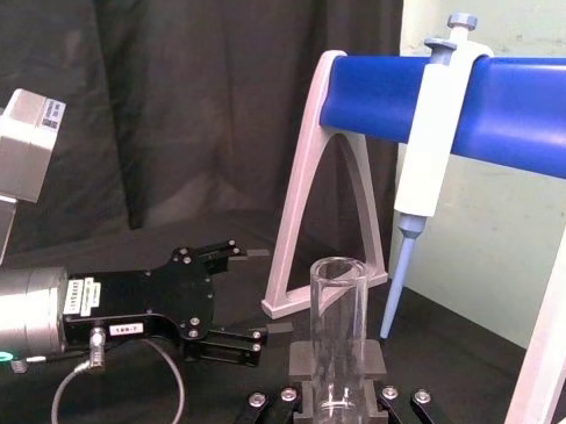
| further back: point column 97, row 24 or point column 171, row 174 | Point column 171, row 174. |
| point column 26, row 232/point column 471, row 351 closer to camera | Point column 471, row 351. |
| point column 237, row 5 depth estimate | 71 cm. |
